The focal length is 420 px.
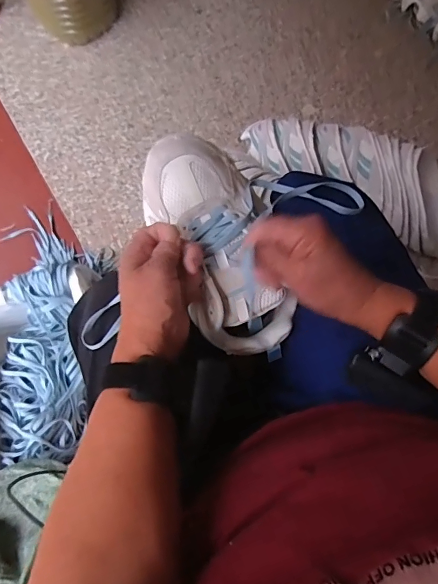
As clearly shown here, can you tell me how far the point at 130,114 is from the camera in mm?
1054

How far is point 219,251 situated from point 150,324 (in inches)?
4.39

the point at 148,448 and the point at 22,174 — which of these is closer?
the point at 148,448

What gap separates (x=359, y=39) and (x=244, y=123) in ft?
1.266

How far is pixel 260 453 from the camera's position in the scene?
0.335 metres

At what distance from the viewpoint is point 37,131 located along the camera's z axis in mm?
1037

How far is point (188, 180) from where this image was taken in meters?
0.419

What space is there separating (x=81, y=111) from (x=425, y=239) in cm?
84.0

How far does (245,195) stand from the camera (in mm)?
452

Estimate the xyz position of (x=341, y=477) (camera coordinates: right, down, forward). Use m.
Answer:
(0.083, 0.126, 0.281)

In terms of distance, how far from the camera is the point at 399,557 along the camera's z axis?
205 millimetres

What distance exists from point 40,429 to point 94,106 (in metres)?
0.760

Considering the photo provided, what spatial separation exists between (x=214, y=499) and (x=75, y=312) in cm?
26.2

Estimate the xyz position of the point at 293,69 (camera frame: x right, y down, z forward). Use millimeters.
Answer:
(187, -556, 1085)

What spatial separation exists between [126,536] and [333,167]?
76.7cm

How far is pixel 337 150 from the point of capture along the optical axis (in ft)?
2.769

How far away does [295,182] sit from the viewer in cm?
47.7

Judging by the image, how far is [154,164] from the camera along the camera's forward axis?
423 mm

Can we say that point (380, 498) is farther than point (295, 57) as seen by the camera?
No

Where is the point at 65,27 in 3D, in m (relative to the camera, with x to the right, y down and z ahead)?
(-0.377, -0.649, 1.090)

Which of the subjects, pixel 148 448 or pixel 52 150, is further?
pixel 52 150

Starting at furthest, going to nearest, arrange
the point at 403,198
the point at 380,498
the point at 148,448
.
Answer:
the point at 403,198, the point at 148,448, the point at 380,498

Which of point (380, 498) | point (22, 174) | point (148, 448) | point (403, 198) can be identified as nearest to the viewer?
point (380, 498)
